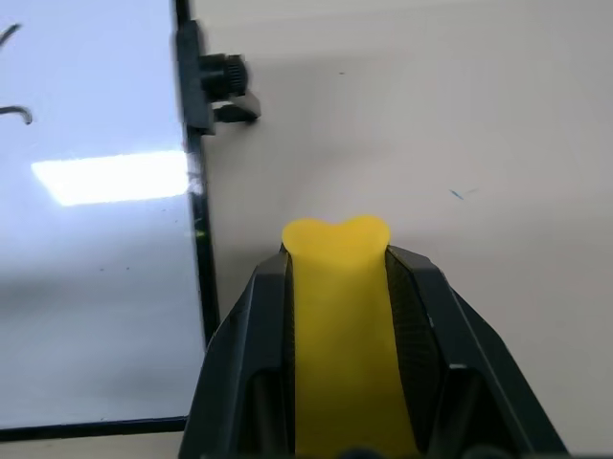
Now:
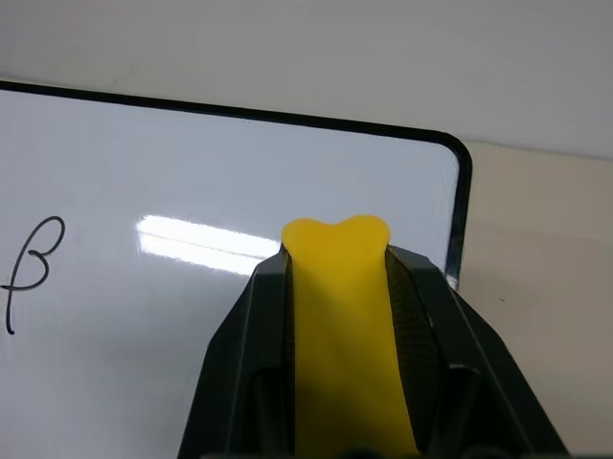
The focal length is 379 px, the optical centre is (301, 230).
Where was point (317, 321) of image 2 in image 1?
moved
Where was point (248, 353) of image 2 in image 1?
on the gripper
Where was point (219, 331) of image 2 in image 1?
on the gripper
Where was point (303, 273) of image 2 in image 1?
moved
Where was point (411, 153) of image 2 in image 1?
out of view
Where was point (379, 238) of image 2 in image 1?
moved
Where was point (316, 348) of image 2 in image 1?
moved
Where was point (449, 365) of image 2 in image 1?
on the gripper
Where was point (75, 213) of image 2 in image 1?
out of view
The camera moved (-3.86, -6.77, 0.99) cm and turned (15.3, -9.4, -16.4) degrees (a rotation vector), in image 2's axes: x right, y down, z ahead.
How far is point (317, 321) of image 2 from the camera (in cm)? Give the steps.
Match in image 1: it moved, so can't triangulate
Depth ≈ 9.2 cm
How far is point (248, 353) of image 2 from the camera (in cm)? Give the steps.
Match in image 1: it moves with the camera, so can't triangulate
Depth ≈ 6.2 cm
